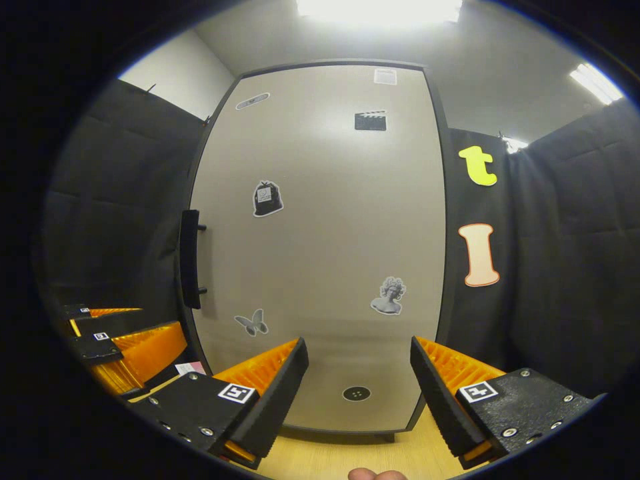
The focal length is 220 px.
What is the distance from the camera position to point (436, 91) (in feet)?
0.783

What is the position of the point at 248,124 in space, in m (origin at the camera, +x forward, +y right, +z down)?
(0.291, -0.129, -0.214)

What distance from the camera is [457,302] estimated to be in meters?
0.835

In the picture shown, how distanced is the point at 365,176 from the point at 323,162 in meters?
0.059

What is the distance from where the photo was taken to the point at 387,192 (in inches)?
9.75

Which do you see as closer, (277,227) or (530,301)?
(277,227)

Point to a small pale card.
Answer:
[190, 368]

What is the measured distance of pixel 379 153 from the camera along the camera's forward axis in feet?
0.824

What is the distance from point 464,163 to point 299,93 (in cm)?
121.9

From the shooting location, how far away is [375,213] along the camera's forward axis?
25.0cm

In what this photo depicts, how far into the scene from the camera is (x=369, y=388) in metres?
0.245

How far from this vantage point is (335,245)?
0.257 meters

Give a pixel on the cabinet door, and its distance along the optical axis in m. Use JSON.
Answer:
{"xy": [325, 227], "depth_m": 0.260}

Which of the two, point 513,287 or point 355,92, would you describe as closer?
point 355,92

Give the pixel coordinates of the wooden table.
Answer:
[358, 460]

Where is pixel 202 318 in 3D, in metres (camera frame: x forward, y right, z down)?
(0.288, -0.199, 0.139)

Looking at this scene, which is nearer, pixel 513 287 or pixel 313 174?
pixel 313 174

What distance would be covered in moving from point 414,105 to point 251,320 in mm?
438

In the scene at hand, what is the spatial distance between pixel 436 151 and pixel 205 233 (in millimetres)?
356

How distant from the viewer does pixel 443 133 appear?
0.773 feet
